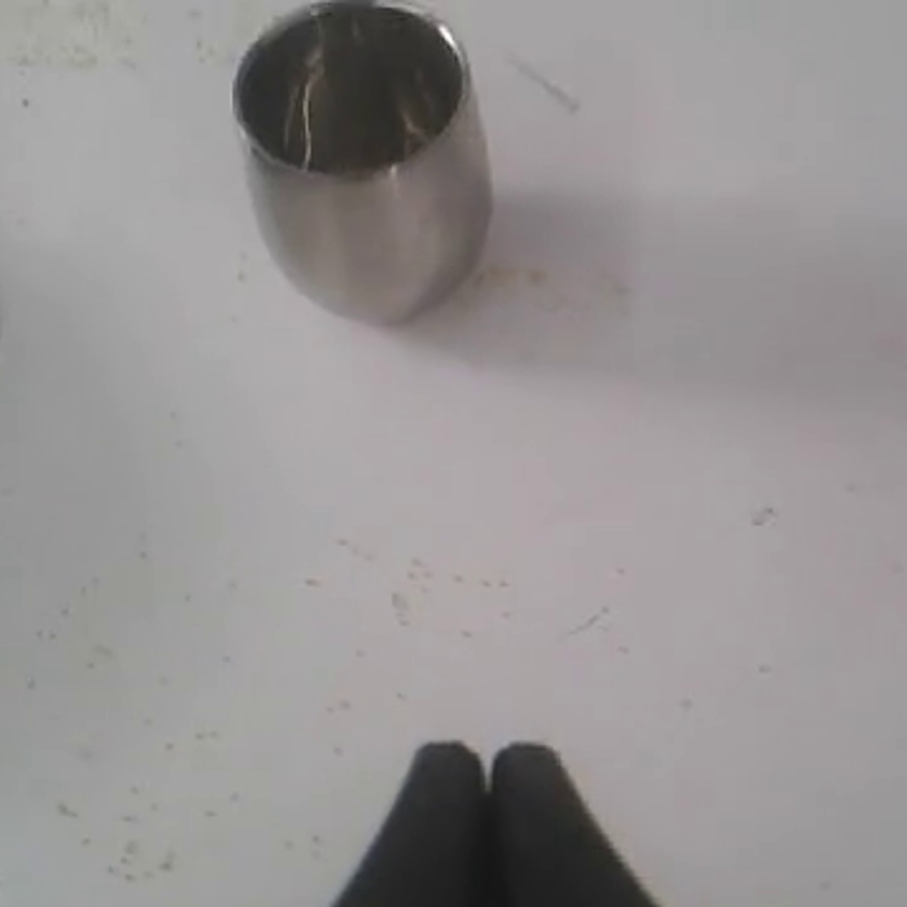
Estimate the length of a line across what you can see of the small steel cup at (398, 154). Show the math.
Real span ≈ 6.6 cm
Endpoints: (250, 184), (483, 138)
Span in the image = √((483 − 250)² + (184 − 138)²) = 237 px
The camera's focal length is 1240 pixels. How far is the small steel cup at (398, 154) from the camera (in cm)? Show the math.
Depth = focal length × real span ÷ span in the image = 1240 × 6.6 ÷ 237 = 34.5 cm
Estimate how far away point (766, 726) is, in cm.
33.9
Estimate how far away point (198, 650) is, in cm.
36.1
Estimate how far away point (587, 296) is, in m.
0.401
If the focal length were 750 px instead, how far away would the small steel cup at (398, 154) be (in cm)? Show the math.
Depth = focal length × real span ÷ span in the image = 750 × 6.6 ÷ 237 = 20.9 cm
